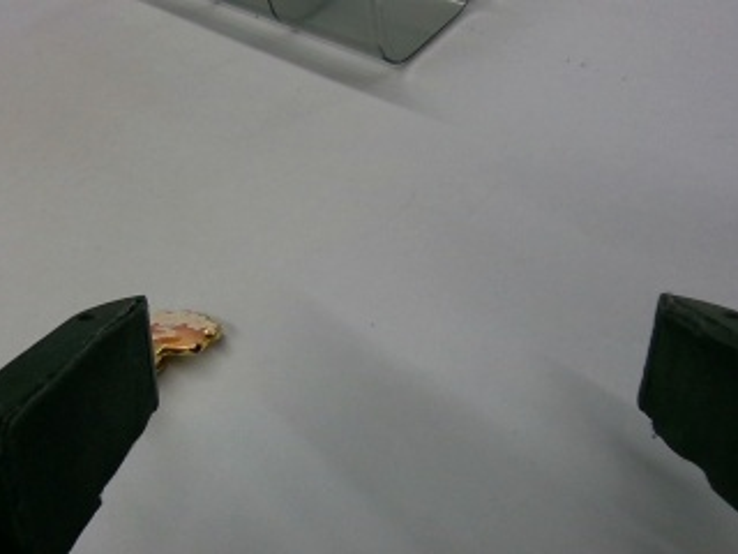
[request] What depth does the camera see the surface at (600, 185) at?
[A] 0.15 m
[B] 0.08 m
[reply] A
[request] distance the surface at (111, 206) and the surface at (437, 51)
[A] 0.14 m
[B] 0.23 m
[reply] A
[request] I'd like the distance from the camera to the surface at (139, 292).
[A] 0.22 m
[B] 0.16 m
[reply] B
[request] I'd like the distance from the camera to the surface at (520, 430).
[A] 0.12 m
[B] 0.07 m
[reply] A
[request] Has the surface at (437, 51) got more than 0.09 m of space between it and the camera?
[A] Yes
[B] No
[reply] A
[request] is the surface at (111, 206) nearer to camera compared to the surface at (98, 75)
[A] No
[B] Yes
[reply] B
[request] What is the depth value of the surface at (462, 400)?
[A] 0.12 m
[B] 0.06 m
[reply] A
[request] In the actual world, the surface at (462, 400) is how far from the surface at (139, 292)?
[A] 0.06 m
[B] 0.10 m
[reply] B
